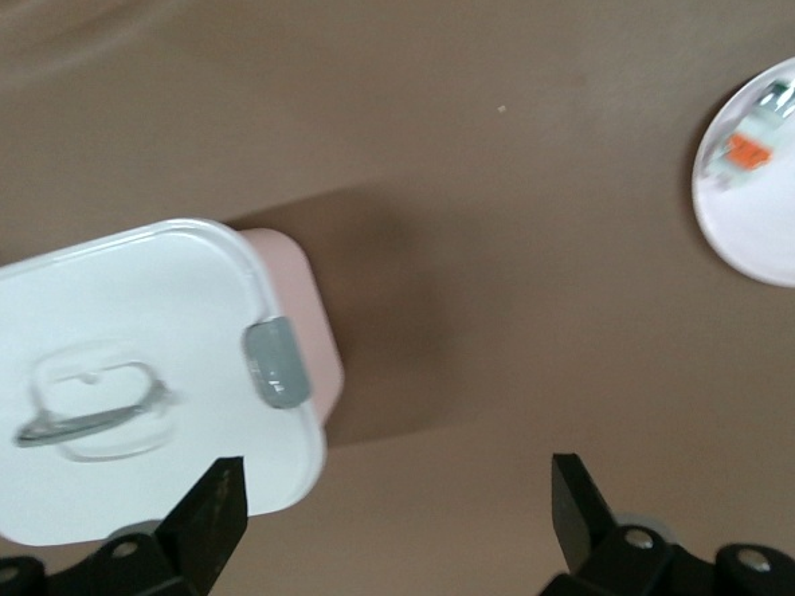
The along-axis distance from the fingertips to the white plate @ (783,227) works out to 28 centimeters.
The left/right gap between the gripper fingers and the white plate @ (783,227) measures 31 centimeters to the right.
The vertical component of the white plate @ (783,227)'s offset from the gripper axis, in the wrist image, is 7 centimeters up.
